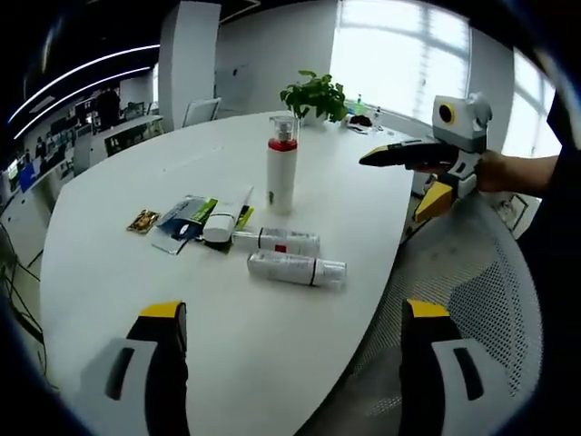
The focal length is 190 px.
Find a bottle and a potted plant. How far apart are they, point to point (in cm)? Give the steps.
Bottle: at (293, 268), depth ≈ 22.5 cm
Potted plant: at (318, 99), depth ≈ 85.5 cm
Offset across the image ≈ 68.2 cm
Depth offset = 85.5 - 22.5 = 63.0 cm
Total distance = √(offset across the image² + depth offset²) = √(68.2² + 63.0²) = 92.8 cm
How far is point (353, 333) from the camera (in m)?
0.186
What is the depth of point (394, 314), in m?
0.204
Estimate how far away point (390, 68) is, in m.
1.579
